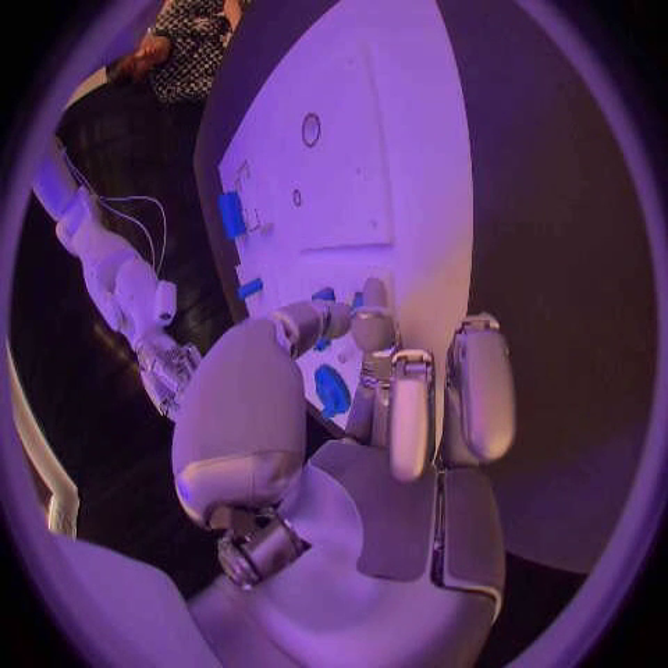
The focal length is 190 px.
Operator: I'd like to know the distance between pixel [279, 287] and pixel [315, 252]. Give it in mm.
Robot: 96mm
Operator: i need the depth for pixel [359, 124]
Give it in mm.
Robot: 91mm
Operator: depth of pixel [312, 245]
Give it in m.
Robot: 0.163m
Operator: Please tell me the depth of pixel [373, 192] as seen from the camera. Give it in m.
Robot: 0.106m
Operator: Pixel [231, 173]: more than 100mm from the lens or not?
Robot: yes
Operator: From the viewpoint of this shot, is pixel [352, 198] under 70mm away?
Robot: no
